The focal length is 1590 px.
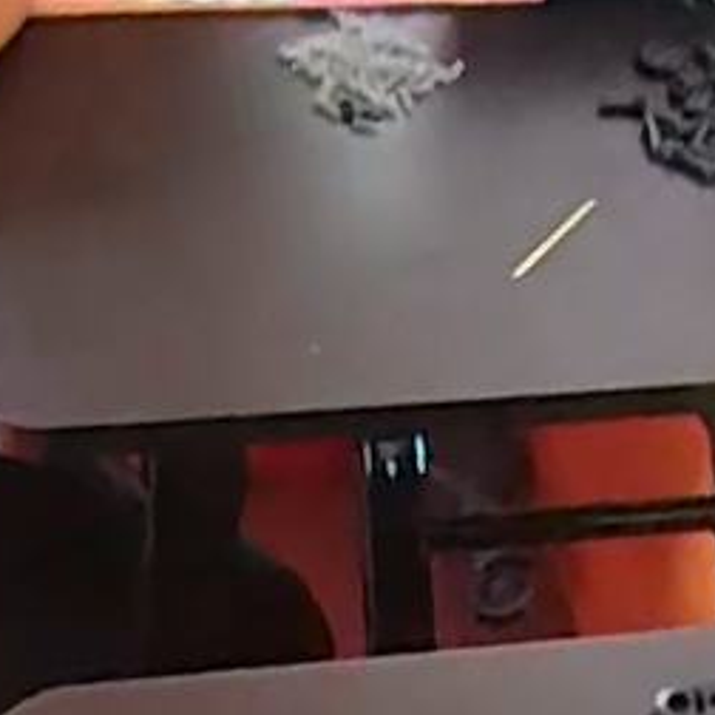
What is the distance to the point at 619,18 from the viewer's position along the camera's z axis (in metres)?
0.698

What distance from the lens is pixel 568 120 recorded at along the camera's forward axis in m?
0.638

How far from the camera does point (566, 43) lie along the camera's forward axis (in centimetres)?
68.3

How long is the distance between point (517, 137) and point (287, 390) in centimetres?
19.2

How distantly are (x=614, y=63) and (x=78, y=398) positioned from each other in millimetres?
298

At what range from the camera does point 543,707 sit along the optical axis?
42.6cm

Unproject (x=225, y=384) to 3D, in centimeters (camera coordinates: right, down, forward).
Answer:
(-4.1, 0.8, 48.9)

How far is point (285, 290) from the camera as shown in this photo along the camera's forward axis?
52.0 centimetres

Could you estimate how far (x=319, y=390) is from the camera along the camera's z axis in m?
0.487

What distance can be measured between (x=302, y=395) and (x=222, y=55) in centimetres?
20.9

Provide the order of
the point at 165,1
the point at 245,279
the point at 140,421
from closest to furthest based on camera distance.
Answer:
the point at 140,421, the point at 245,279, the point at 165,1

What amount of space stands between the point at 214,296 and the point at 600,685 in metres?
0.185

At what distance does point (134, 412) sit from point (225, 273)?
73mm

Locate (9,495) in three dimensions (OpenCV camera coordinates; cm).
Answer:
(-19.5, 7.7, 89.1)

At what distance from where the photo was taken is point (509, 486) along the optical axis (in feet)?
2.247

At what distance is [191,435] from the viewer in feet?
1.634

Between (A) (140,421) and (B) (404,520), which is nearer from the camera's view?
(A) (140,421)

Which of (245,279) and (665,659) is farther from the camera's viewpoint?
(245,279)

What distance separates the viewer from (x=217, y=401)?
48.8 cm

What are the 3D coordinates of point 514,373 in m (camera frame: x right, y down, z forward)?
(0.050, 0.005, 0.505)

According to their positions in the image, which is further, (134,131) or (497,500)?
(497,500)

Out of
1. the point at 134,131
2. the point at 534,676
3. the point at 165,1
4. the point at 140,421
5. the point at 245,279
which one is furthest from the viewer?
the point at 165,1

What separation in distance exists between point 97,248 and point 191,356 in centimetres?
7.8
